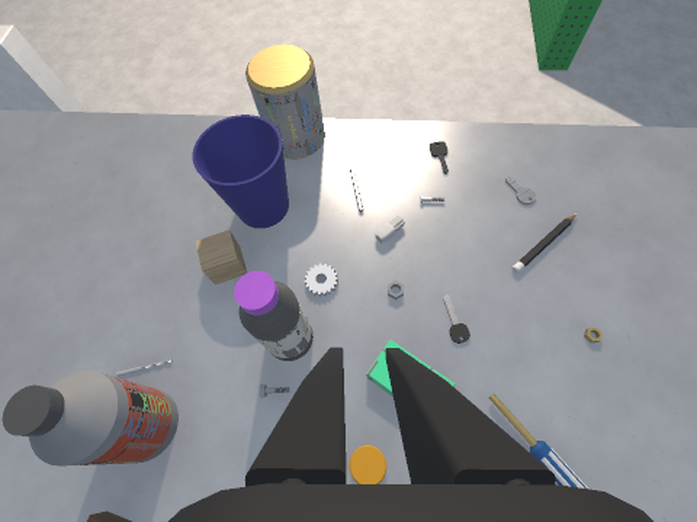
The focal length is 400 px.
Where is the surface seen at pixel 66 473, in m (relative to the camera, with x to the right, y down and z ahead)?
(-0.259, 0.195, 0.361)

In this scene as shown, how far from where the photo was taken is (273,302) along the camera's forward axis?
0.944 feet

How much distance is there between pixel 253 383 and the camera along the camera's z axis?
38.6 centimetres

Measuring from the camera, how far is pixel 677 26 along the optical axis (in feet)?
5.27

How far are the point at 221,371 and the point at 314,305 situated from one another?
0.371 ft

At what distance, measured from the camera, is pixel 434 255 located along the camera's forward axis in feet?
1.42

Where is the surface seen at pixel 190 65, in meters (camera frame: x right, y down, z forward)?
(-0.674, -0.836, 1.693)

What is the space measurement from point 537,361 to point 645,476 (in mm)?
116

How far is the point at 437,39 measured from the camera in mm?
1664

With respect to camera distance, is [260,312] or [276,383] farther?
[276,383]

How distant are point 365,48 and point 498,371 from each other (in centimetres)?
163.4

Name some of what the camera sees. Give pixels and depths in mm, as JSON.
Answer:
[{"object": "cylinder", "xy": [368, 466], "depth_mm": 321}, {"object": "bolt", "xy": [266, 390], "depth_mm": 374}, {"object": "key", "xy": [456, 328], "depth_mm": 394}, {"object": "screwdriver", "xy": [542, 451], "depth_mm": 332}, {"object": "gear", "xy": [324, 286], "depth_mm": 417}, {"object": "nut", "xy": [395, 284], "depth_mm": 415}]

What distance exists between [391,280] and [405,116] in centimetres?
121.6

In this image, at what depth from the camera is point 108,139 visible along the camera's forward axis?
1.771 feet

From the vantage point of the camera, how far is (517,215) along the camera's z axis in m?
0.45

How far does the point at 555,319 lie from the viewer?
0.40 meters

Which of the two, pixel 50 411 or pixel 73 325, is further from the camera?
pixel 73 325
